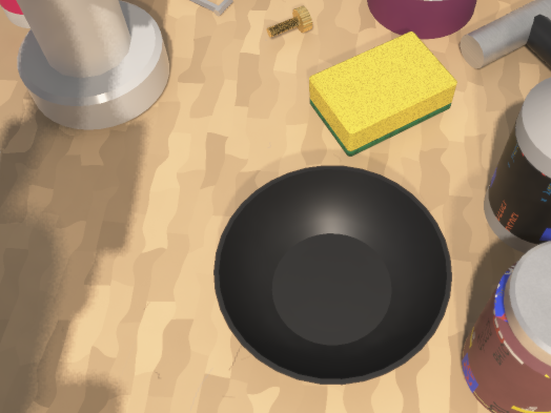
pixel (285, 144) distance from viewpoint	47cm.
lens-to-pixel (545, 307) distance	29cm.
the sponge at pixel (381, 93) observed depth	45cm.
more distant: pixel (297, 257) or pixel (233, 83)	Pixel (233, 83).
pixel (305, 344) depth estimate	39cm.
shallower of pixel (543, 404) and pixel (44, 95)	Pixel (543, 404).
